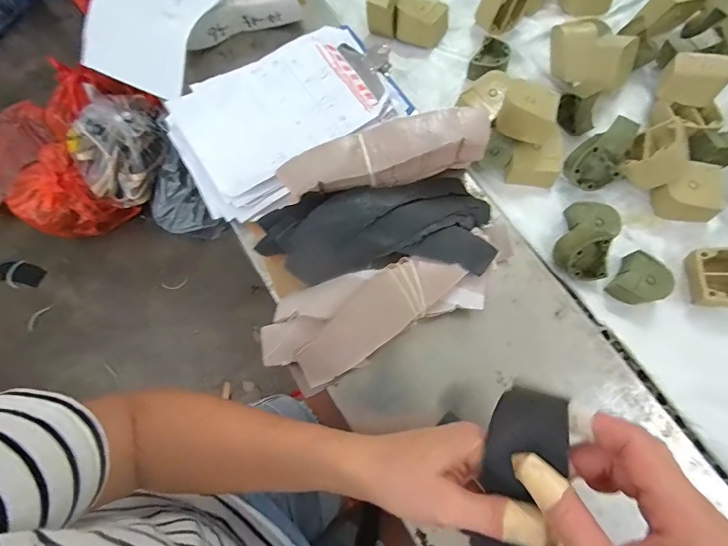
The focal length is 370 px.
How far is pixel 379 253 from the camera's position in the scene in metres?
0.322

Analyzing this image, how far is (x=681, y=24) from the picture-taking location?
0.446 meters

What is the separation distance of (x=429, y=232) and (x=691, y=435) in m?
0.293

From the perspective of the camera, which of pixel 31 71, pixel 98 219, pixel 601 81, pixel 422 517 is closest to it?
pixel 422 517

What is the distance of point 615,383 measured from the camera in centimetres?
32.2

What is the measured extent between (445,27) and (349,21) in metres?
0.122

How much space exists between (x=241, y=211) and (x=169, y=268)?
89.6 cm

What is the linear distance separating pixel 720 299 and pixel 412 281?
282mm

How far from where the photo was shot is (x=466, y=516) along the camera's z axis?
0.199 m

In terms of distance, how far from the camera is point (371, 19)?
1.430ft

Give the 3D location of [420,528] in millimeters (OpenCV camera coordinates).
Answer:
(45, 204, 294)

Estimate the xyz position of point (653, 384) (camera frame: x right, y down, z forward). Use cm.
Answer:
(26.2, 10.2, 33.3)

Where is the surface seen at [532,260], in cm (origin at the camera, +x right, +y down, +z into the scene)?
(16.1, -1.2, 35.2)

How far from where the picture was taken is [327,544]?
44.1 centimetres

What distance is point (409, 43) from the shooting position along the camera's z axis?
0.451 meters

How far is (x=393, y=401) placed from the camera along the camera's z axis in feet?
1.070

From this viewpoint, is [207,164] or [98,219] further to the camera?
[98,219]

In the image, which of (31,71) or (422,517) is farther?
(31,71)

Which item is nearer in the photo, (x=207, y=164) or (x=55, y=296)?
(x=207, y=164)

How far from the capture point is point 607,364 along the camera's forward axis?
0.327 metres

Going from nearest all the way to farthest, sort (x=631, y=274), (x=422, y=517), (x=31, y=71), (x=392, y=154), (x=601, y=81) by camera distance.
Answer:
(x=422, y=517) → (x=392, y=154) → (x=631, y=274) → (x=601, y=81) → (x=31, y=71)

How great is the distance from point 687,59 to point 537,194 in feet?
0.681

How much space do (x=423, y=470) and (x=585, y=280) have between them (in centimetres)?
25.7
